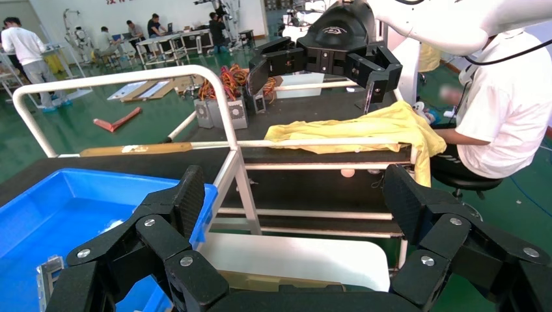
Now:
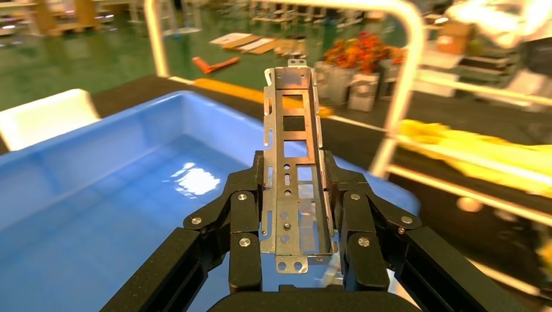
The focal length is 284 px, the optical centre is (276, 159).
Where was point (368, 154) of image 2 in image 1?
[214, 167]
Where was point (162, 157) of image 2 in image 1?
[58, 219]
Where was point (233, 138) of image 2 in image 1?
[108, 189]
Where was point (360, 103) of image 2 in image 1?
[238, 123]
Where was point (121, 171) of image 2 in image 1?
[26, 239]
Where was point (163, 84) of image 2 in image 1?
[53, 164]
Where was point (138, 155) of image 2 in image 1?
[39, 224]
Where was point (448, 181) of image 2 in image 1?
[305, 162]
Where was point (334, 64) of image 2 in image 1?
[207, 98]
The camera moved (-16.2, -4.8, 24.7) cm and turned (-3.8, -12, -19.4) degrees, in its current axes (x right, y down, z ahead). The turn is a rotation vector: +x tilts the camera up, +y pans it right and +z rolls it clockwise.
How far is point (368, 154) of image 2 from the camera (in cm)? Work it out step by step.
In image 1: (214, 167)
Lens distortion: small
With the camera's turn undone = (214, 167) rotated by (3.8, 12, 19.4) degrees = (277, 138)
Parallax in x = 277 - 368 = -91 px
Pixels from centre = 277 - 276 = 1 px
Depth = (focal length · move right - pixels from centre · move ahead) / parallax = (284 · (-16.2) - 1 · 24.7) / (-91) = (-4600.8 - 24.7) / (-91) = -4625.5 / (-91) = 50.8 cm
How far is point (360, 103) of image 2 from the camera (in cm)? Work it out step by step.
In image 1: (238, 123)
Lens distortion: small
With the camera's turn undone = (238, 123) rotated by (3.8, 12, 19.4) degrees = (314, 103)
Parallax in x = 314 - 360 = -46 px
Pixels from centre = 314 - 276 = 38 px
Depth = (focal length · move right - pixels from centre · move ahead) / parallax = (284 · (-16.2) - 38 · 24.7) / (-46) = (-4600.8 - 938.6) / (-46) = -5539.4 / (-46) = 120.4 cm
